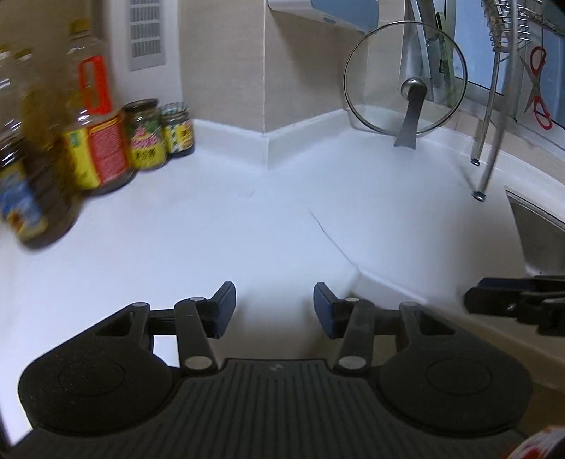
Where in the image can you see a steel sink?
[536,236]

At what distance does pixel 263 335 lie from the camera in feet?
0.654

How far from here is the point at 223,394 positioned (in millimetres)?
49

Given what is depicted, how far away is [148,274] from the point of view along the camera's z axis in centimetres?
24.5

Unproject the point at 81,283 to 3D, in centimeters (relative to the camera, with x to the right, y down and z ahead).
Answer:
(-21.3, 6.7, 22.7)

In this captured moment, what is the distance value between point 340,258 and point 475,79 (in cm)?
82.2

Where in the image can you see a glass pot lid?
[405, 77]

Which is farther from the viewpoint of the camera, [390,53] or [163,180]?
[390,53]

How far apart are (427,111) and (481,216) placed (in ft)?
1.329

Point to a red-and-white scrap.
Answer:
(544, 441)

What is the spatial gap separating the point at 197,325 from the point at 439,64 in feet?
2.740

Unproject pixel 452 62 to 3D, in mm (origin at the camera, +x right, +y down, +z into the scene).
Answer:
(489, -444, 510)

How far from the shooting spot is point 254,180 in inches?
15.83

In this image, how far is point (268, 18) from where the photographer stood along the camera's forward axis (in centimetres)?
30.0

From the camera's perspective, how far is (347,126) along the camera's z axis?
2.074ft

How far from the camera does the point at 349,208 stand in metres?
0.347

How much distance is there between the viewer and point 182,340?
0.071m

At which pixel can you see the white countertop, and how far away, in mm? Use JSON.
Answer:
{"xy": [247, 219], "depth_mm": 323}

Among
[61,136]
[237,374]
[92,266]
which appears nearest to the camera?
[237,374]

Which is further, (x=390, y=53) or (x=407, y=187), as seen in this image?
(x=390, y=53)

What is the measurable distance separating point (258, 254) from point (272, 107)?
250 mm
